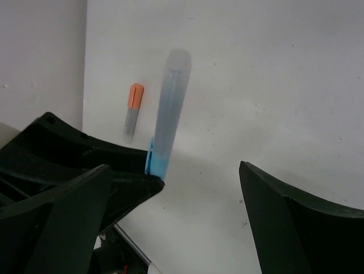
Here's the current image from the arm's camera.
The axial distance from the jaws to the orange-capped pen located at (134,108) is 0.227 m.
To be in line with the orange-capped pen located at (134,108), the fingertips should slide 0.084 m to the left.
